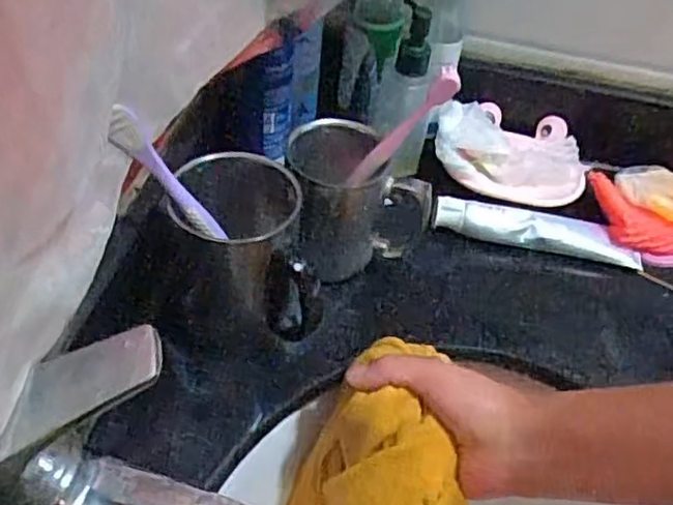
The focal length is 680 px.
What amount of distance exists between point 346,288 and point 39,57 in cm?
29.6

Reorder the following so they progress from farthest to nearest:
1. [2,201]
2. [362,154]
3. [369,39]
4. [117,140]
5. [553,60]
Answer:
[553,60] > [369,39] > [362,154] > [117,140] > [2,201]

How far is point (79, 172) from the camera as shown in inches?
13.04

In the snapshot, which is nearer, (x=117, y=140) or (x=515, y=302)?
(x=117, y=140)

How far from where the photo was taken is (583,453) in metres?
0.380

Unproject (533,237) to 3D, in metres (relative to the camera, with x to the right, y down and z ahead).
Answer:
(0.168, -0.013, 0.576)

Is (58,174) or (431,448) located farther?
(431,448)

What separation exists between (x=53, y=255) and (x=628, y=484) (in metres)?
0.329

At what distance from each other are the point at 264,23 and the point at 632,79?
14.76 inches

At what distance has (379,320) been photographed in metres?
0.520

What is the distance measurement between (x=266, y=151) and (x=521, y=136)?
10.02 inches

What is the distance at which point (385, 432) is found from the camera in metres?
0.414

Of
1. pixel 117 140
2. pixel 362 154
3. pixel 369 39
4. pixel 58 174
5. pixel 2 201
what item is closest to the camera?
pixel 2 201

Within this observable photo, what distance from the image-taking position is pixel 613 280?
573 mm

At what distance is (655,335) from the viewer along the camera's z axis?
0.545 m

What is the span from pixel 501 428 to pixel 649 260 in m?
0.278

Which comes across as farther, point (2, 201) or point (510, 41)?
point (510, 41)

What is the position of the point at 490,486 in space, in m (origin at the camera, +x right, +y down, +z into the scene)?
(0.092, 0.140, 0.405)

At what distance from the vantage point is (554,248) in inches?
22.83

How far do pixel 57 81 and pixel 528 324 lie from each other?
15.61 inches

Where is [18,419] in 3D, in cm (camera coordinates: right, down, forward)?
(-13.0, 6.8, 27.7)

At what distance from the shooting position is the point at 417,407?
0.414 m

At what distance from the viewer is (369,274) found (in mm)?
524
